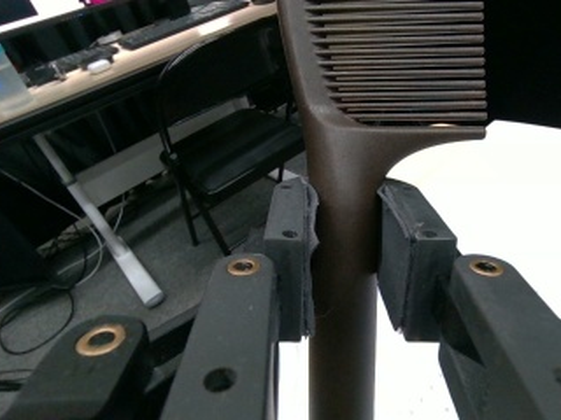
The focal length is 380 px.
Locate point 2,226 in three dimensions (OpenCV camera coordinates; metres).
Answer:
(-0.870, 0.052, 1.283)

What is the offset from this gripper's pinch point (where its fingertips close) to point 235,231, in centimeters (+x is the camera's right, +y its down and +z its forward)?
(-19.8, 8.7, 146.7)

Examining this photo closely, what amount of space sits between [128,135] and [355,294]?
1769mm

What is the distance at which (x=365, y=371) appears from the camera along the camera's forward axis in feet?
0.355

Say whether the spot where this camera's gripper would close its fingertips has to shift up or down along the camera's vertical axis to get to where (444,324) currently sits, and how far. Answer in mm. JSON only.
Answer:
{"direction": "down", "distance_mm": 22}

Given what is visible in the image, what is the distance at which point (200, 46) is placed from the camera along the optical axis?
873mm

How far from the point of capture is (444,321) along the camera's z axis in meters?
0.076

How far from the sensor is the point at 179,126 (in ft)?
4.917

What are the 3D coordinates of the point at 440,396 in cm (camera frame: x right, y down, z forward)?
(11.0, 12.8, 25.0)

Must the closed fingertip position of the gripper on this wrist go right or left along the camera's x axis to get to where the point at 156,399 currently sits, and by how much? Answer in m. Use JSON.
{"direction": "left", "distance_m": 0.041}

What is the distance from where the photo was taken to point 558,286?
0.292 metres

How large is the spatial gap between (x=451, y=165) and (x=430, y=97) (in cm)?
40.5

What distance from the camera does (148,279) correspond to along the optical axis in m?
1.440

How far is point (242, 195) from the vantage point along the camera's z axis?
1.780 m

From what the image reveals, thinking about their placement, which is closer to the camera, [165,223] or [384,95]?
[384,95]

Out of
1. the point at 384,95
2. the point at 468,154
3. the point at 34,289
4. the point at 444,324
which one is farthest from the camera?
the point at 34,289

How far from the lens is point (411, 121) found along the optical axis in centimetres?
9.7

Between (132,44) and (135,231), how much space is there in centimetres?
85.6

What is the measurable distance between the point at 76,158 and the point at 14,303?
60.9cm

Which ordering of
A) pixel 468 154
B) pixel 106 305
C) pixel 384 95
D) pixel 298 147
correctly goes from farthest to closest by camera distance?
pixel 106 305 > pixel 298 147 > pixel 468 154 > pixel 384 95

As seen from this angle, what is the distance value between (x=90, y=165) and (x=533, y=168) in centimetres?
156.0

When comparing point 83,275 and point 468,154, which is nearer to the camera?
point 468,154

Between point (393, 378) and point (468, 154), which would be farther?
point (468, 154)

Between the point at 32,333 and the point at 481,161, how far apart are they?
1.561 m

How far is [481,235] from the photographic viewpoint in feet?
1.174

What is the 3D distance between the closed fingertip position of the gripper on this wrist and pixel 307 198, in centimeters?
2.0

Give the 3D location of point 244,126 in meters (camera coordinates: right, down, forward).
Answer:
(-0.118, -0.283, 1.313)
